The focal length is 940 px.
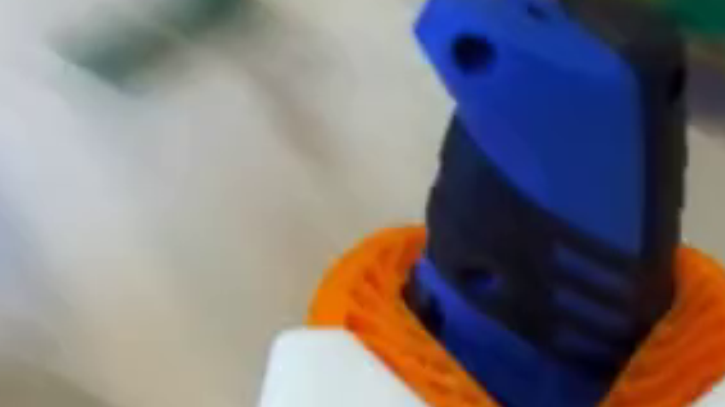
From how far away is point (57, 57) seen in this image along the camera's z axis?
0.58m

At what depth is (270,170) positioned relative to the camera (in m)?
0.52

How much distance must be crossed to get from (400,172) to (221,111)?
0.11 m

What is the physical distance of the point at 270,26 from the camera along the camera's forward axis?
1.797ft

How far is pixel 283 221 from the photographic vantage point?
0.50 meters

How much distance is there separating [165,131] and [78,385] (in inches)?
5.51

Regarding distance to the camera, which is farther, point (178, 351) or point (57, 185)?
point (57, 185)

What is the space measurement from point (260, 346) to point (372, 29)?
0.18m

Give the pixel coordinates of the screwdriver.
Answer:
[549,206]

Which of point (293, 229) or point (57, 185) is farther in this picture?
point (57, 185)

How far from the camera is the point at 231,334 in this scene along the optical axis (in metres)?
0.49

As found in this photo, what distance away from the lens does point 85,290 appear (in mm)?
519

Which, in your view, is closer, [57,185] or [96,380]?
[96,380]

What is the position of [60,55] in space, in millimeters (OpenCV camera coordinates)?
(-169, -85, 578)

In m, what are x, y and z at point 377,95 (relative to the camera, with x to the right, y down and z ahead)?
(0.009, -0.058, 0.514)

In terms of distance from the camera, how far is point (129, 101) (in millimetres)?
554

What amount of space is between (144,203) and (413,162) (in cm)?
14.5

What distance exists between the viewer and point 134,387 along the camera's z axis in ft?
1.62
